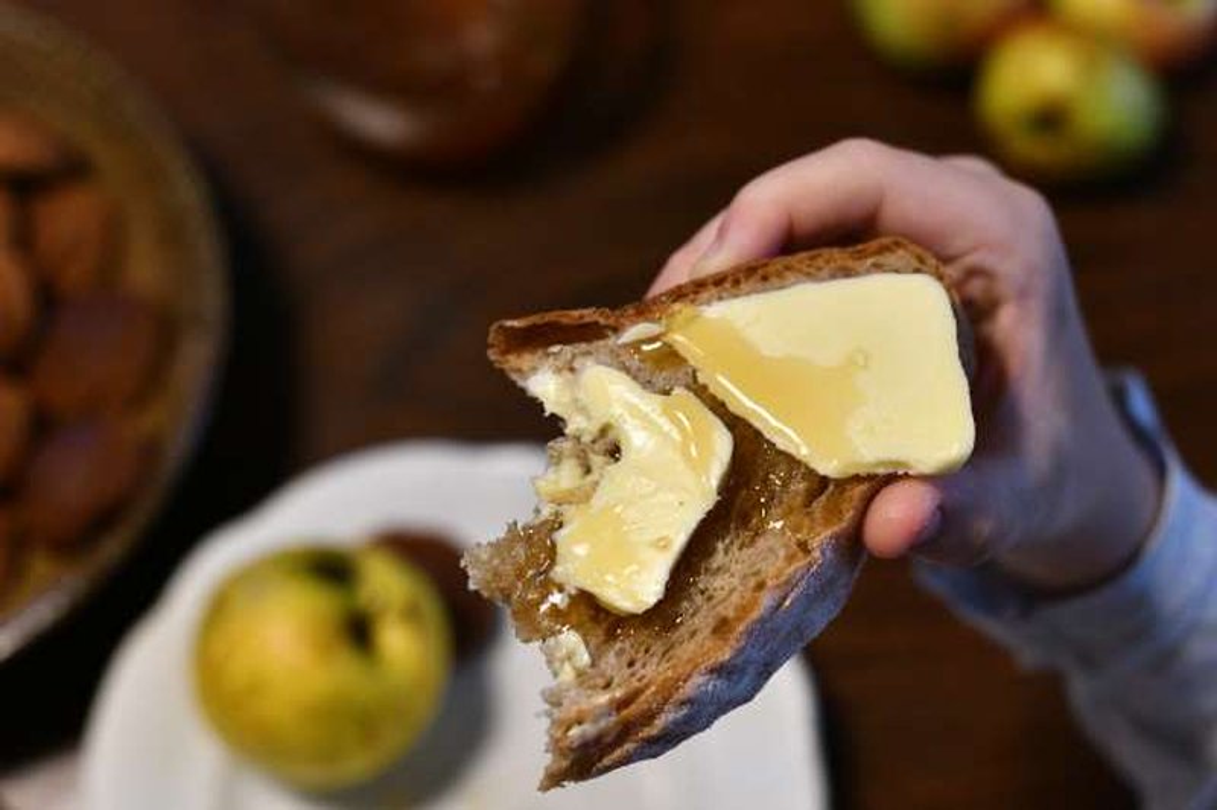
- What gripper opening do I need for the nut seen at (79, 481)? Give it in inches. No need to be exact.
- approx. 1 in
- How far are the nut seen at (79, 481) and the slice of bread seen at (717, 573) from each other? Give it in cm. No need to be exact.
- approx. 23 cm
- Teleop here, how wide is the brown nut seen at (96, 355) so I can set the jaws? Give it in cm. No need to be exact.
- approx. 3 cm
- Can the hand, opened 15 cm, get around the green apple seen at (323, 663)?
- yes
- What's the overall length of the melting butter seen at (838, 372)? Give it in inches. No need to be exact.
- approx. 2 in
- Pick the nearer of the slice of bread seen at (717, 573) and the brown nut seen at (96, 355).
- the slice of bread
